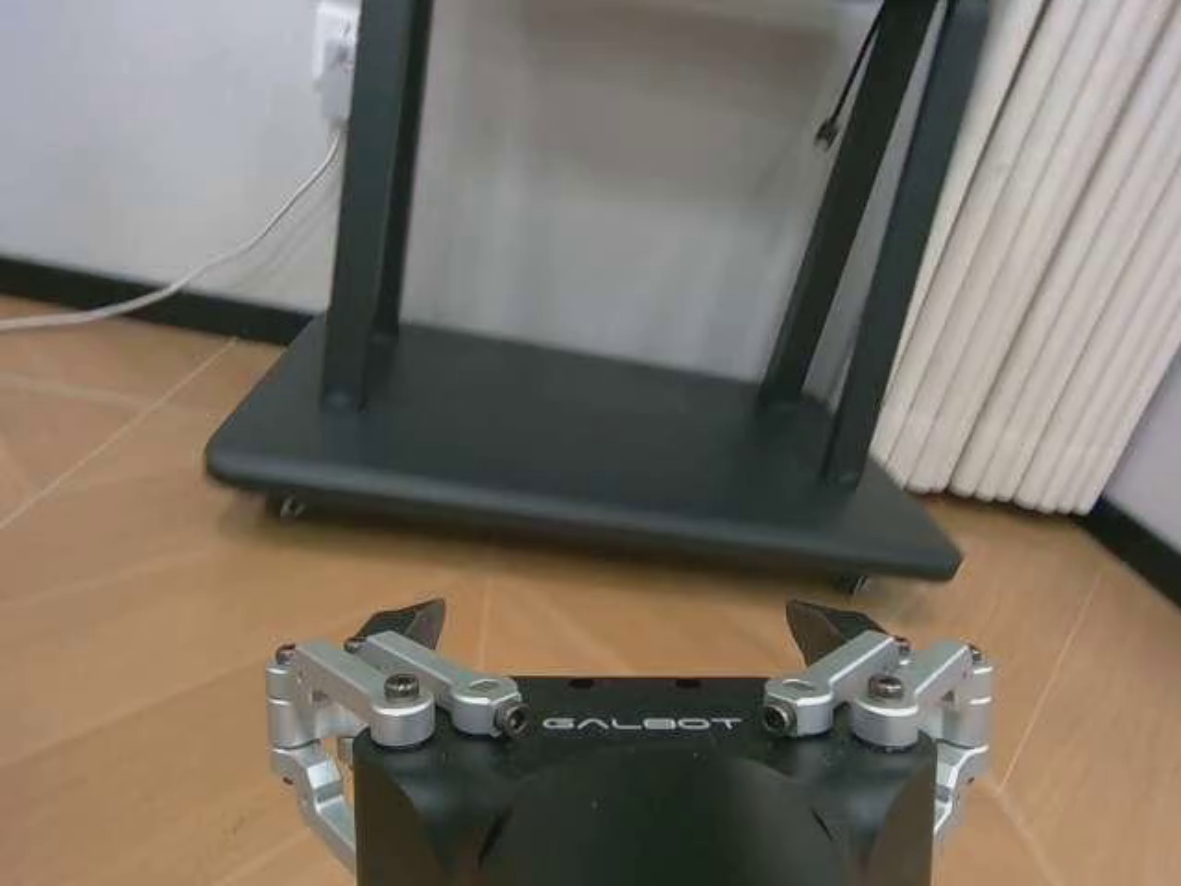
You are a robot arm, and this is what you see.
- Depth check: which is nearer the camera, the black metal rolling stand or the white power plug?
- Going with the black metal rolling stand.
